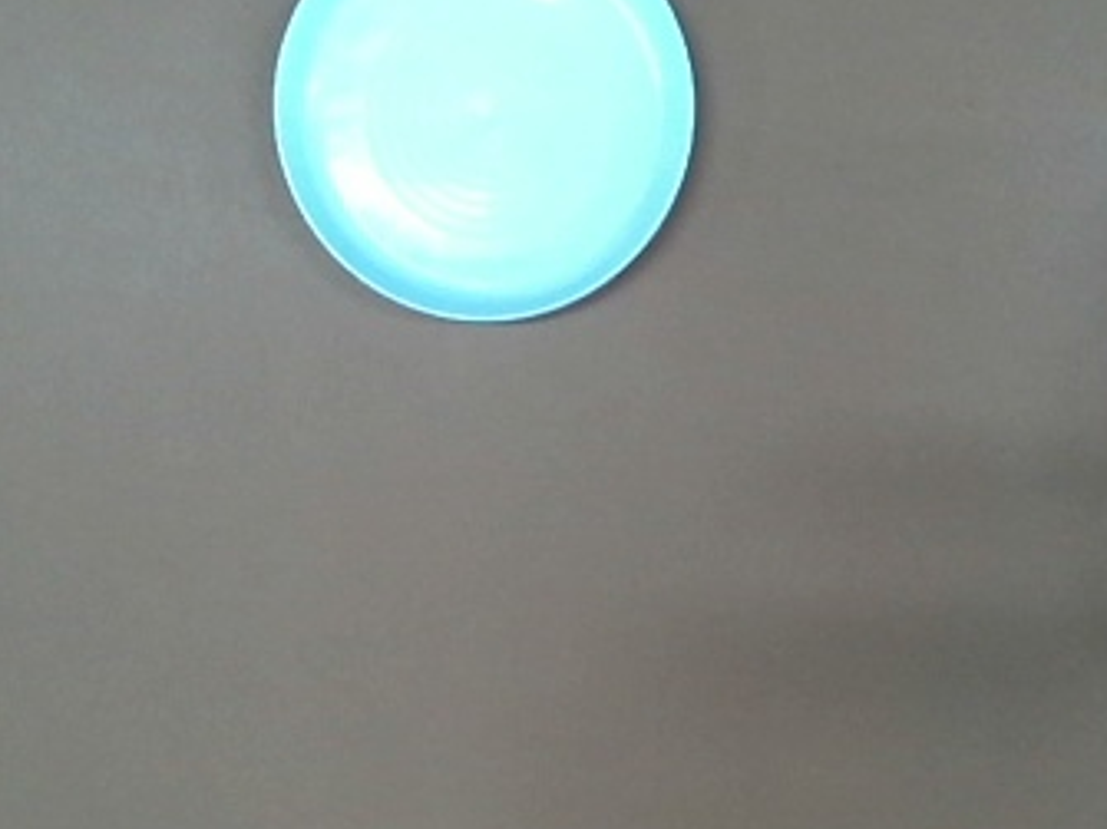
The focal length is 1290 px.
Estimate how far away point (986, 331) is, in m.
0.590
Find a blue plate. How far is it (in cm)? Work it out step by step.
Pixel: (487, 80)
Endpoints: (275, 105), (692, 105)
Size in the image = 692 − 275 = 417 px
Actual size ≈ 18.4 cm
Depth = focal length × actual size / size in the image = 1290 × 18.4 / 417 = 56.9 cm
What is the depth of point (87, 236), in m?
0.585
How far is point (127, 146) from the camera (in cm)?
58.0
